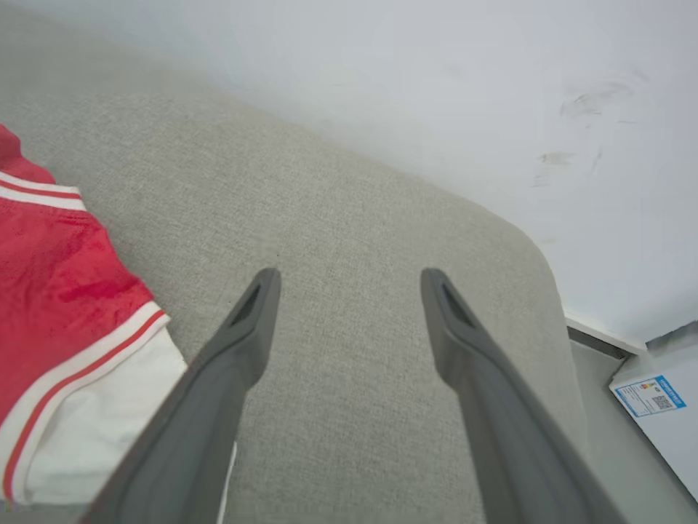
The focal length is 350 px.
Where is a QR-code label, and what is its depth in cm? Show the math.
Position in the image: (648, 397)
Opposite edges: (624, 405), (675, 390)
Size in the image = sqrt((675 - 624)^2 + (405 - 390)^2) = 53 px
True size ≈ 11.0 cm
Distance from the camera = focal length * true size / size in the image = 350 * 11.0 / 53 = 72.6 cm
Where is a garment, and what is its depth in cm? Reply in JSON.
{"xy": [35, 366], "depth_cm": 15.8}
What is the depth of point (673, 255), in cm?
62.6
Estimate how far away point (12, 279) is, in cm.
17.2
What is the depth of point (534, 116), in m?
0.511
